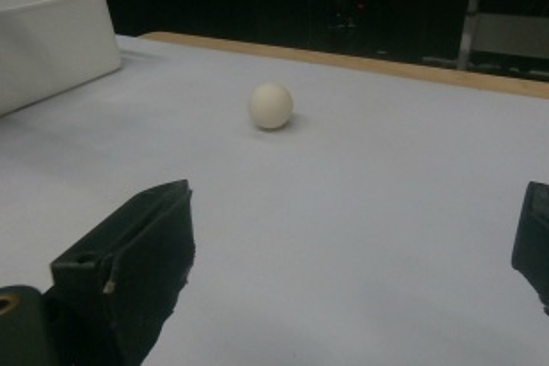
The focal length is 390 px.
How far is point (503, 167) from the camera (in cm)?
27.9
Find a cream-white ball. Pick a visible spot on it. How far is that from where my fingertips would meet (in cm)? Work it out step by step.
Where the fingertips would meet: at (344, 203), depth ≈ 11.2 cm
Cream-white ball: at (270, 102), depth ≈ 32.0 cm
Forward = object depth - fingertip depth = 32.0 - 11.2 = 20.8 cm
Right of the fingertips ≈ -4.4 cm
Down from the fingertips ≈ -7.2 cm
Straight-line distance = √(forward² + right² + down²) = √(20.8² + (-4.4)² + (-7.2)²) = 22.4 cm
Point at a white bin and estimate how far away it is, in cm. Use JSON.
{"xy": [25, 39], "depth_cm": 38.5}
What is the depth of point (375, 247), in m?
0.222
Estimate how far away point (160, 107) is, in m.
0.393
